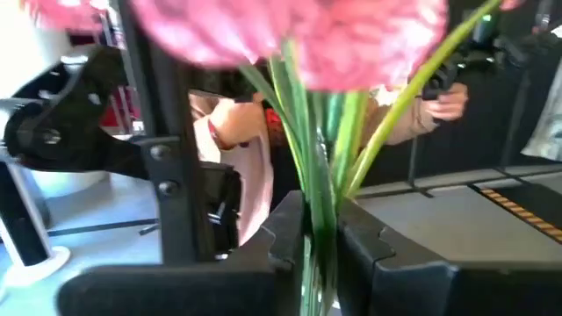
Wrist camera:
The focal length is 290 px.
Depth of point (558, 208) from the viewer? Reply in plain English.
Point (558, 208) is at a depth of 184.3 cm.
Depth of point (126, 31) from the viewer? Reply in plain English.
Point (126, 31) is at a depth of 12.3 cm.
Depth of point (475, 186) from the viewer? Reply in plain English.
Point (475, 186) is at a depth of 216.7 cm.
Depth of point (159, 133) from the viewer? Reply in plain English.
Point (159, 133) is at a depth of 14.3 cm.
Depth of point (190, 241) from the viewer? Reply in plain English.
Point (190, 241) is at a depth of 16.5 cm.
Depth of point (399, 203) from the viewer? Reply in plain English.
Point (399, 203) is at a depth of 202.3 cm.
